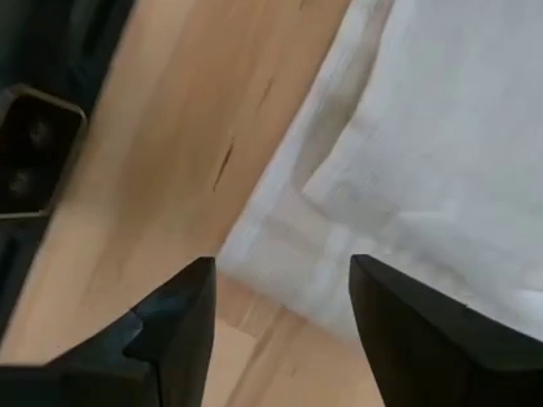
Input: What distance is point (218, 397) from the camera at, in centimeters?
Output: 17.1 cm
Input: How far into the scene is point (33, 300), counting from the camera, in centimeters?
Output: 17.1 cm
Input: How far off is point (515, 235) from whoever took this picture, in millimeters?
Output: 161 mm
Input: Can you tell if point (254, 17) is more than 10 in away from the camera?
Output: no
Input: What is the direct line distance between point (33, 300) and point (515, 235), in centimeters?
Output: 19.4 cm
